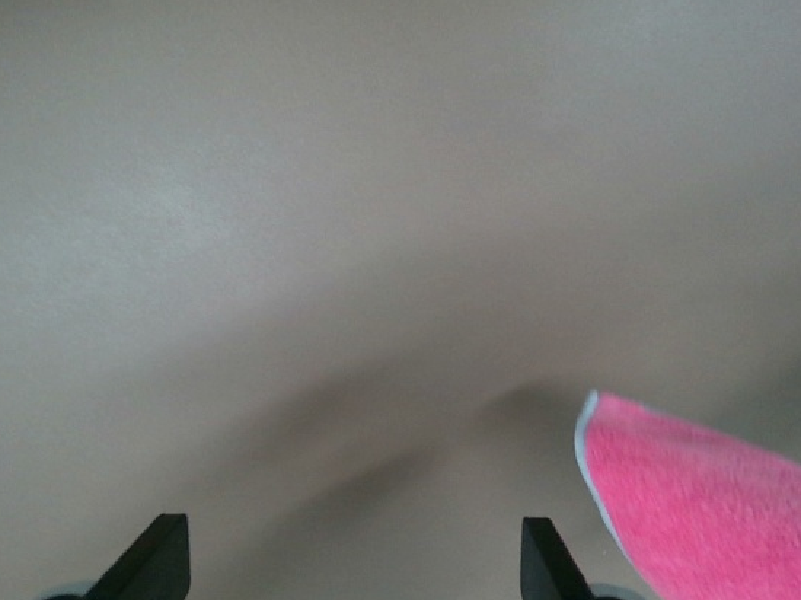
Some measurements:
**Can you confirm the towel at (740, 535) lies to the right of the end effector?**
Yes

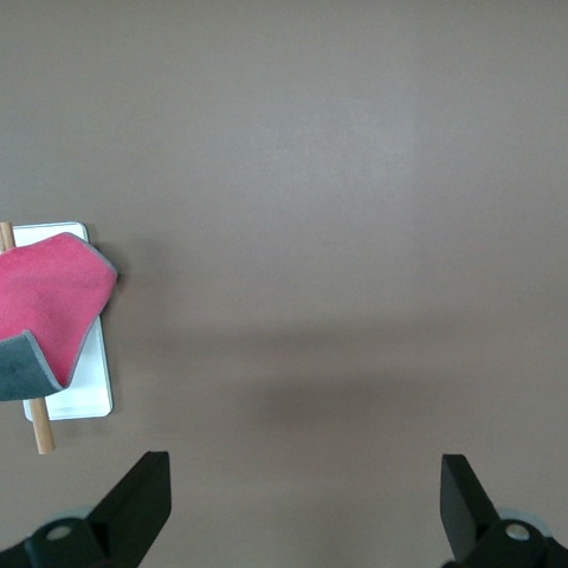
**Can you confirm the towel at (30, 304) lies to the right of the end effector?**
No

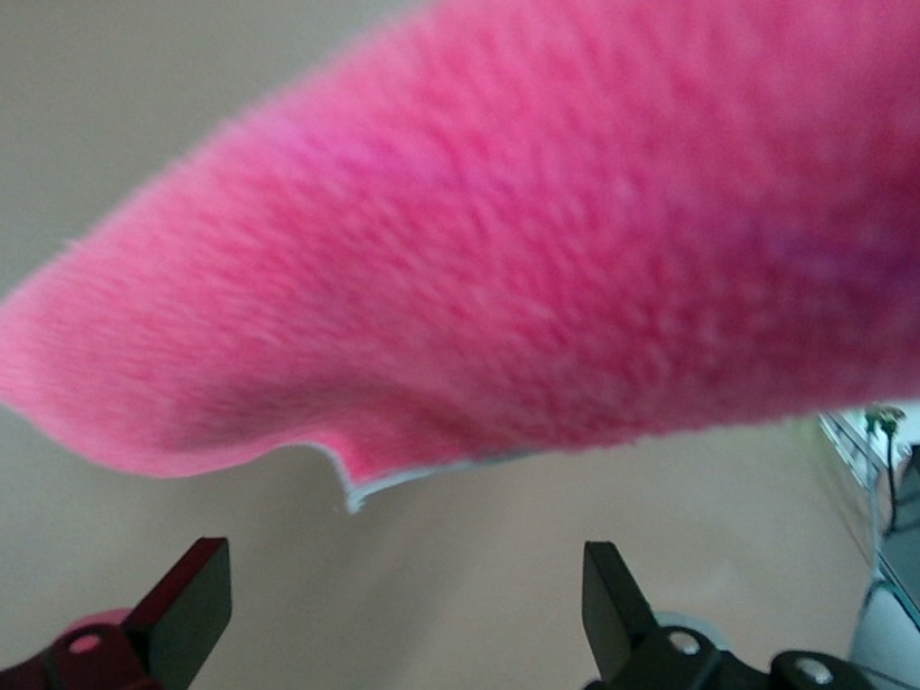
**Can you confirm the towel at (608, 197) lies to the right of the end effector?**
Yes

